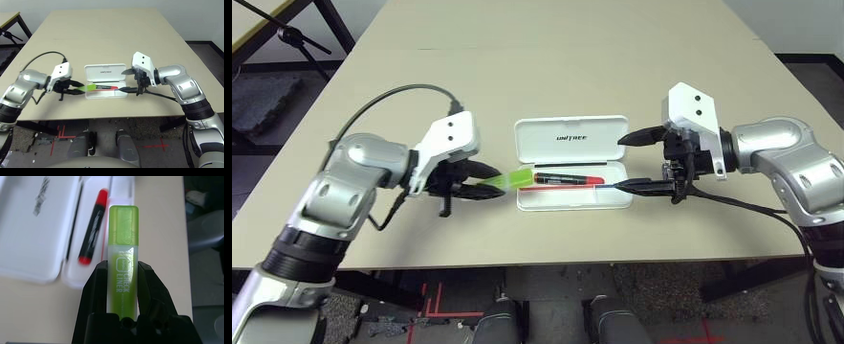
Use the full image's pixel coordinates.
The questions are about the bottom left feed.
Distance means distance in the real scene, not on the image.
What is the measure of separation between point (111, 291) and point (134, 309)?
0.073ft

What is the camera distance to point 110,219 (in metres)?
0.113

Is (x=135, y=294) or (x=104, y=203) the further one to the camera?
(x=104, y=203)

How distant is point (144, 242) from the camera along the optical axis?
0.659 ft

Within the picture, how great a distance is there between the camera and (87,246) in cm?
18.6

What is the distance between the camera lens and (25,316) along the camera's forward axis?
0.175 m

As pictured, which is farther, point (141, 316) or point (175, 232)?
point (175, 232)

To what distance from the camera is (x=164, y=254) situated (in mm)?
192

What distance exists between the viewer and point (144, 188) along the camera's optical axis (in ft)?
0.766

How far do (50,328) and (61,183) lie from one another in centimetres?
19.6

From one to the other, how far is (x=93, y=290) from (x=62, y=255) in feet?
0.394

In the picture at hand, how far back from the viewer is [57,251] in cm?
18.3

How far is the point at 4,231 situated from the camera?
129mm

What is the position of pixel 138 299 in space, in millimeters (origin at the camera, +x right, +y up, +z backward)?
(20, -29, -104)

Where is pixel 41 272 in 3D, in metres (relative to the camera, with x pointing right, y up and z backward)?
(-0.082, -0.013, -0.160)

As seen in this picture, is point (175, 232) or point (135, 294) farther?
point (175, 232)

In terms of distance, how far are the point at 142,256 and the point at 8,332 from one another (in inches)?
7.69
